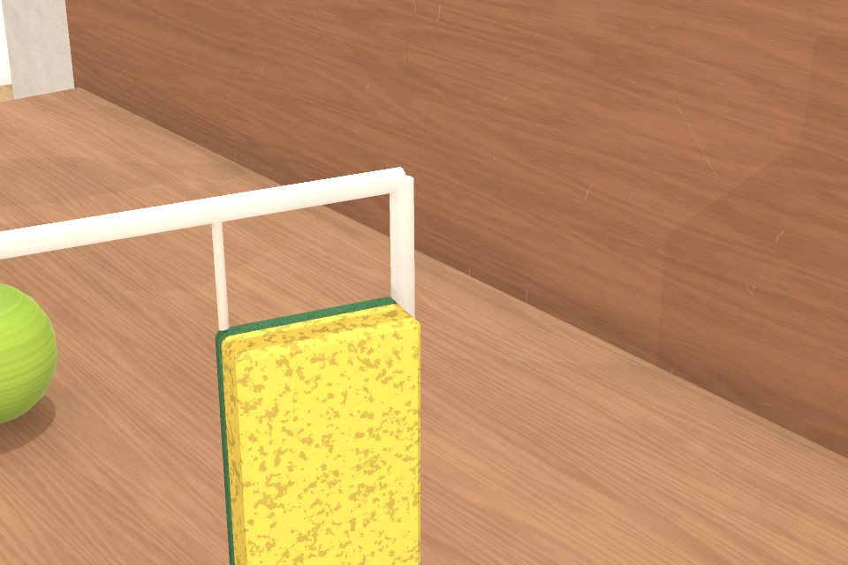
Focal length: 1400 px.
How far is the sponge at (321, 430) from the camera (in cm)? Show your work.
True size ≈ 7.3 cm
Edges: (221, 430), (420, 430)
Apparent size = 420 - 221 = 199 px
Depth = focal length * true size / apparent size = 1400 * 7.3 / 199 = 51.4 cm
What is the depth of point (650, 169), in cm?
77.1
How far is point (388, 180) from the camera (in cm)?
49.7
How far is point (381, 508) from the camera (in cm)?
52.3
